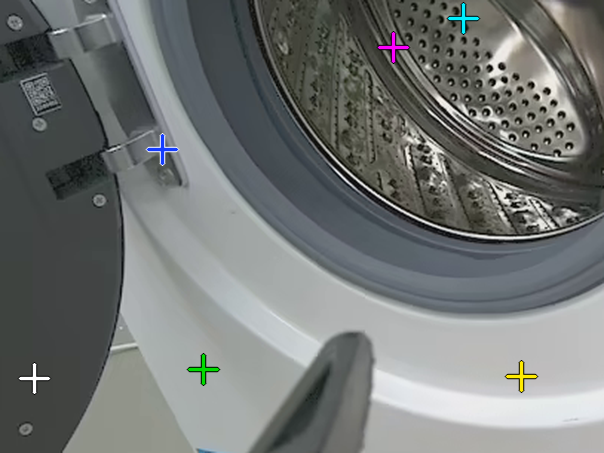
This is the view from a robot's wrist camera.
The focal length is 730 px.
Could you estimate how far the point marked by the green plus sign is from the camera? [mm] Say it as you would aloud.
Six hundred twenty-four millimetres.
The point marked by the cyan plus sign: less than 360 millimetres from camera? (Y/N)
N.
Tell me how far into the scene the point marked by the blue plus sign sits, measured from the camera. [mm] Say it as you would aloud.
Five hundred forty-three millimetres.
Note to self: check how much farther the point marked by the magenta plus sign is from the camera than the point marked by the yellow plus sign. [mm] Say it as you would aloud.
Three hundred fifty-eight millimetres.
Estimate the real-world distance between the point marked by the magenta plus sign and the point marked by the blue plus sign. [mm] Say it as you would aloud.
Three hundred sixty-three millimetres.
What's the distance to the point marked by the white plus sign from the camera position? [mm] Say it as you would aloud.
Five hundred eight millimetres.
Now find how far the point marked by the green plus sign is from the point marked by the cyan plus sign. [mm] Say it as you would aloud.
Four hundred thirty-three millimetres.
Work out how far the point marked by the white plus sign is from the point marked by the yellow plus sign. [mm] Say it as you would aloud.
Three hundred seven millimetres.
